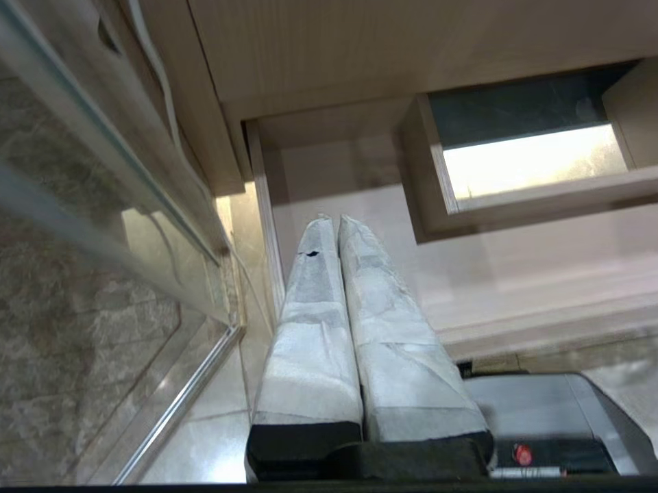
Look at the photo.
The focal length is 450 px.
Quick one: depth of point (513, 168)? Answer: 77.4 cm.
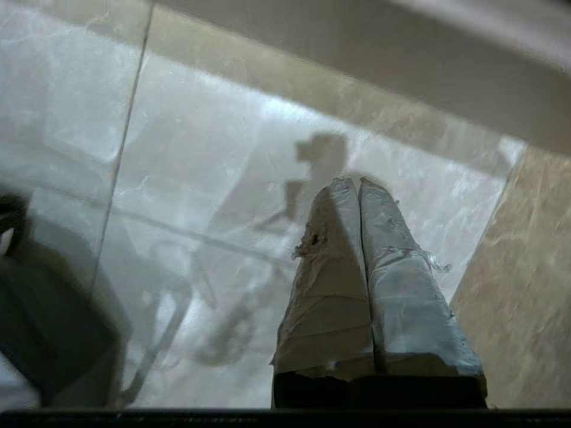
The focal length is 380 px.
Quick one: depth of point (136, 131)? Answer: 55.2 cm.
